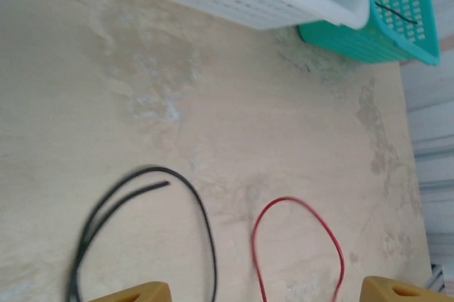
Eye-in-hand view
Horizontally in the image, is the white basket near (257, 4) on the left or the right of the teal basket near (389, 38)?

Left

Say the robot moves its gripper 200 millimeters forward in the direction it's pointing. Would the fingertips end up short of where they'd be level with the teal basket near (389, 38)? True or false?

True

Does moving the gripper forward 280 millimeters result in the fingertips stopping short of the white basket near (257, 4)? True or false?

False

